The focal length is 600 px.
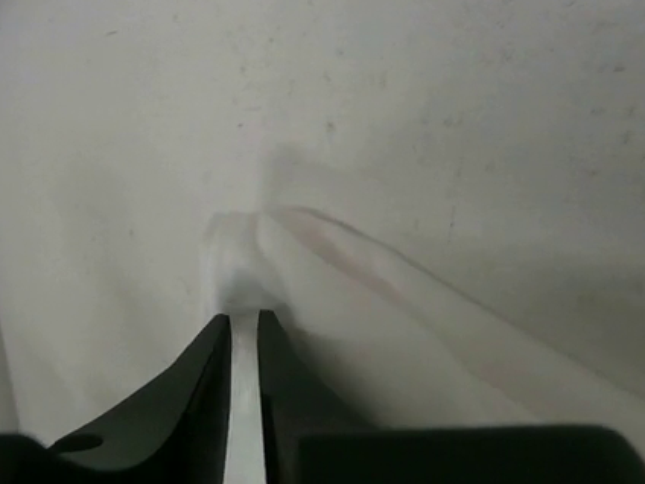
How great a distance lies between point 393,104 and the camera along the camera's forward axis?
5.31 inches

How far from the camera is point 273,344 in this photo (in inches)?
4.74

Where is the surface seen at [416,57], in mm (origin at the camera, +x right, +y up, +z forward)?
(19, 39, 128)

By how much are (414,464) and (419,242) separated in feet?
0.348

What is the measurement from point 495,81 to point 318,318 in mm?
69

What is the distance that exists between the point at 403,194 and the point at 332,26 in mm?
44

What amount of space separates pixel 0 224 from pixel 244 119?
1.321 ft

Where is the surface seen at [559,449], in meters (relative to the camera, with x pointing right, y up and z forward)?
(0.013, -0.012, 0.034)

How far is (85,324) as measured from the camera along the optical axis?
35.4 cm

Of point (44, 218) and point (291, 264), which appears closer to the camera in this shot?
point (291, 264)

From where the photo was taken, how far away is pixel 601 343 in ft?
0.359

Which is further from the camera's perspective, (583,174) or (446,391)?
(446,391)

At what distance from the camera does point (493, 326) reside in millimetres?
124

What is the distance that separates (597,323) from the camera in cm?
10.9

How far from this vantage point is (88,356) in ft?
1.185

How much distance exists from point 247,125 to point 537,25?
0.094 m

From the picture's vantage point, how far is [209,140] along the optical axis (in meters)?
0.199

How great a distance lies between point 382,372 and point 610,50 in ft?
0.261

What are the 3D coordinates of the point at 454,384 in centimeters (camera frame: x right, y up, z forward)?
(2.7, -3.0, 12.9)

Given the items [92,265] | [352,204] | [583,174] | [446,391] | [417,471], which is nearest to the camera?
[417,471]

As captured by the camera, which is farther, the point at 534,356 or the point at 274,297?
the point at 274,297

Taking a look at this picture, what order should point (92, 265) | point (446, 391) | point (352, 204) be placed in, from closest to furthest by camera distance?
point (446, 391) < point (352, 204) < point (92, 265)

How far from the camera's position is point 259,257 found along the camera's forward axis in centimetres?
16.2
